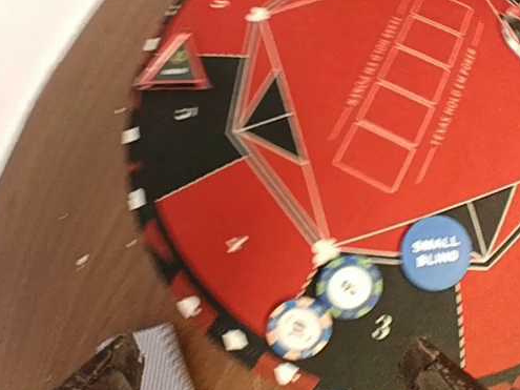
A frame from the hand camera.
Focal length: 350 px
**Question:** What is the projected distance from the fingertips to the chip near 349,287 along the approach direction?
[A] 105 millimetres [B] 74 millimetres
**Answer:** [A] 105 millimetres

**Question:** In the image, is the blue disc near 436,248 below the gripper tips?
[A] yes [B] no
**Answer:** [B] no

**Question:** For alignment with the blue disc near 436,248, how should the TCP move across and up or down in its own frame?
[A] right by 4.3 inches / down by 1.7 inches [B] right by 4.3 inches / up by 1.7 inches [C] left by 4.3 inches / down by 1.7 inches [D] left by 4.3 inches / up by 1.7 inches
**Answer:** [A] right by 4.3 inches / down by 1.7 inches

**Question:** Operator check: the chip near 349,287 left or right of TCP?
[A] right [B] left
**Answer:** [A] right

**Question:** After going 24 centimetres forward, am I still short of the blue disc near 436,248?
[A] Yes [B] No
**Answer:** [B] No

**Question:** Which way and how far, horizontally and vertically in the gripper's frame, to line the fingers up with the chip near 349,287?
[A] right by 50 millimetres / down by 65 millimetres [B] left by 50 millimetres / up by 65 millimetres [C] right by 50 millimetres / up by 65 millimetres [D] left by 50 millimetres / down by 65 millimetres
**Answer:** [A] right by 50 millimetres / down by 65 millimetres

